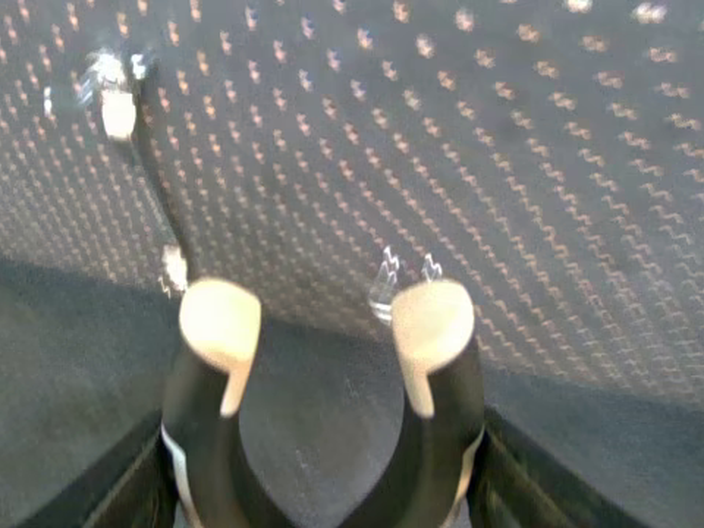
Between the point at (x=233, y=159) and the point at (x=389, y=291), the object deeper in the scene is the point at (x=389, y=291).
The z-distance from the camera to the silver wrench @ (x=145, y=176) is 11.8 in.
Comparing the point at (x=424, y=209) with the point at (x=514, y=335), the object at greater depth is the point at (x=514, y=335).
The difference in camera distance, the point at (x=119, y=235) minus the point at (x=433, y=211), is 2.9 in.
The point at (x=415, y=109) is at a depth of 9.1 in.
In the real scene, the silver wrench @ (x=145, y=176) and the point at (x=424, y=209) are separated by 7.0 in, point to point.
